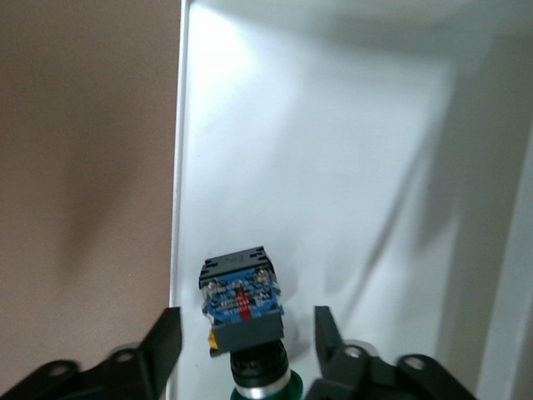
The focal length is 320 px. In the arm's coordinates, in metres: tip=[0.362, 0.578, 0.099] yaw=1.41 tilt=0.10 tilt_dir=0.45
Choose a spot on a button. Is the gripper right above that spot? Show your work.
Button: pixel (244, 317)
Going straight down, the gripper lands at: (247, 318)
Error right in the image ≈ -0.001 m
Error up in the image ≈ 0.008 m
Image right, in the arm's axes = (cos(yaw), sin(yaw)) = (cos(1.41), sin(1.41)) = (0.160, 0.987)
Image up, in the arm's axes = (-sin(yaw), cos(yaw)) = (-0.987, 0.160)
Move = error right × image right + error up × image up = -0.001 × (0.160, 0.987) + 0.008 × (-0.987, 0.160) = (-0.008, 0.000) m
New position = tip + move = (0.362, 0.578) + (-0.008, 0.000) = (0.354, 0.578) m
Length of the move = √((-0.008)² + 0.000²) = 0.008 m
Lined up (within 0.02 m)? 0.008 < 0.02, so yes
